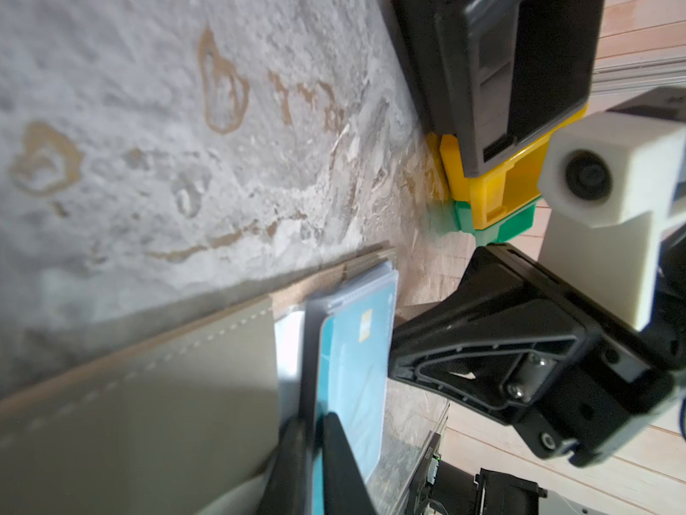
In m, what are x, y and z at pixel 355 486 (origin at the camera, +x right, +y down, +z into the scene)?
(0.002, 0.048, 0.064)

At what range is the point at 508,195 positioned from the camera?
29.4 centimetres

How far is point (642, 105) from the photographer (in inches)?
4.64

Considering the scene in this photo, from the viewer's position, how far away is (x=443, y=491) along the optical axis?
0.41 m

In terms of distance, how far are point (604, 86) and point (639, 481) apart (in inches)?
29.61

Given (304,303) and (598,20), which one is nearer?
(304,303)

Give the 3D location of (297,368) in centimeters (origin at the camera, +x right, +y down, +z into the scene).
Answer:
(-1.5, 3.3, 9.1)

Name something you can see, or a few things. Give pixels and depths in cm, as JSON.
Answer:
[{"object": "teal card", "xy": [355, 365], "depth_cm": 11.2}]

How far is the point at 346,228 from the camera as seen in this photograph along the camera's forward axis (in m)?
0.11

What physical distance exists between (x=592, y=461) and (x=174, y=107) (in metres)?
0.21

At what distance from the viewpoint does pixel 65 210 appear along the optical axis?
1.46 inches

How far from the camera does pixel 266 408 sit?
75 millimetres

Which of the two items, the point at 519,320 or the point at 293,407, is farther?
the point at 519,320

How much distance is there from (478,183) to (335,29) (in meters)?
0.15

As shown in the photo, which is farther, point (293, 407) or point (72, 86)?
point (293, 407)

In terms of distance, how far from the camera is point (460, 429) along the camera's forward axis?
0.73 metres

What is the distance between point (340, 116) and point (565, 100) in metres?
0.15

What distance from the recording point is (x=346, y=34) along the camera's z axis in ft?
0.31
